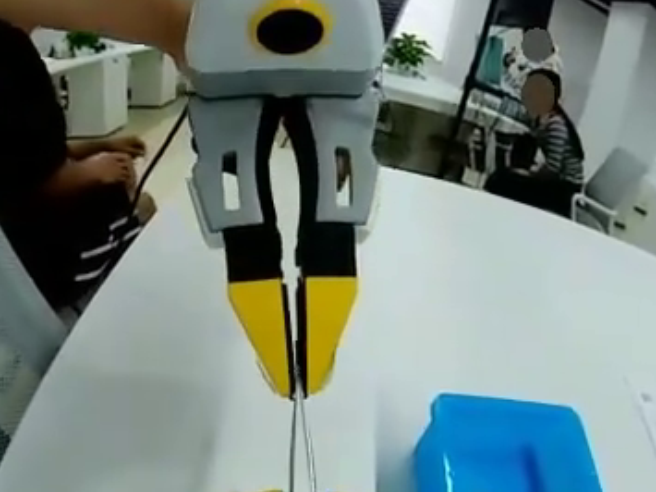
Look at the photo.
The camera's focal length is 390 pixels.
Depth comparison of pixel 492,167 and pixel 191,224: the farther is pixel 492,167.
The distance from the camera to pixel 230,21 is 0.11 meters.
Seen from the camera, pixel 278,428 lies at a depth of 0.23 meters.
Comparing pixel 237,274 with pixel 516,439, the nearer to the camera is pixel 237,274.
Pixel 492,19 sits 1.51 meters from the camera.
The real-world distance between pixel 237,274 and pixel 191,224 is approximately 0.31 meters.
